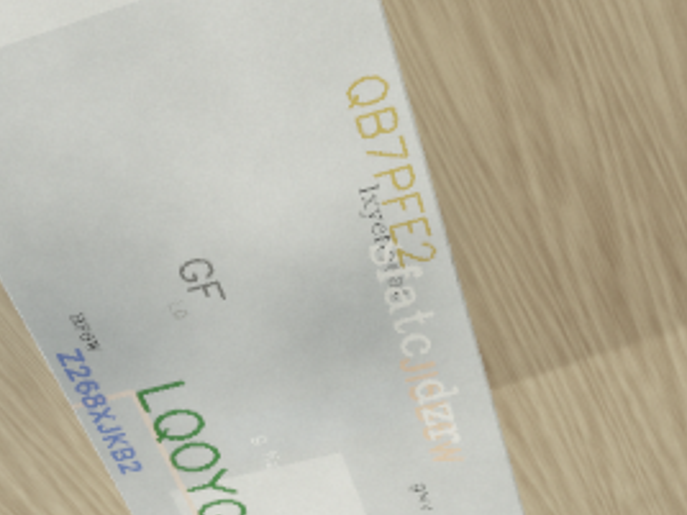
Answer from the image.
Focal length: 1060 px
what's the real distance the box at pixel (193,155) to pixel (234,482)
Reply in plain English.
In the real scene, the box at pixel (193,155) and pixel (234,482) are separated by 11.7 cm, point to point.

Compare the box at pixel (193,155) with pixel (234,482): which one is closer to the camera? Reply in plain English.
Between the box at pixel (193,155) and pixel (234,482), the lens is nearest to the box at pixel (193,155).

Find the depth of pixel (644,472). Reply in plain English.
In this image, the depth of pixel (644,472) is roughly 44.4 cm.

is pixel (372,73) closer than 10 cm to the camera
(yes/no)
No.

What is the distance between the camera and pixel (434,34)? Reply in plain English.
In camera coordinates, pixel (434,34) has a depth of 32.8 cm.

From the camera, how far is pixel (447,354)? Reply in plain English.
Pixel (447,354) lies at roughly 30.6 cm from the camera.

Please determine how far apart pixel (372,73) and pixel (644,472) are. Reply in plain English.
A straight line from pixel (372,73) to pixel (644,472) would be 25.5 cm long.

